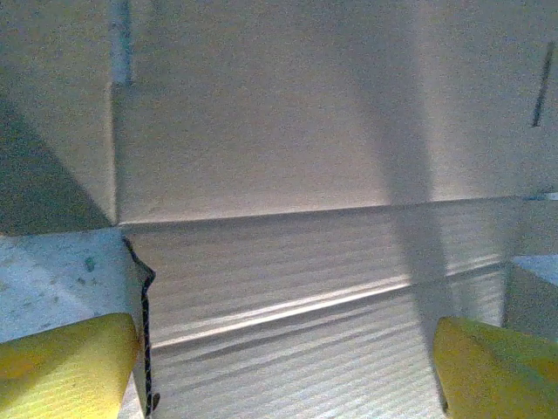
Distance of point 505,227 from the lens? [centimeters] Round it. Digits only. 25
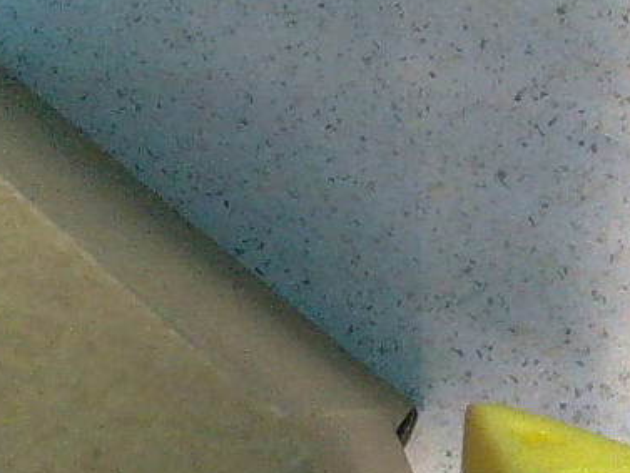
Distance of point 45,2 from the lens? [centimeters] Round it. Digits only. 31
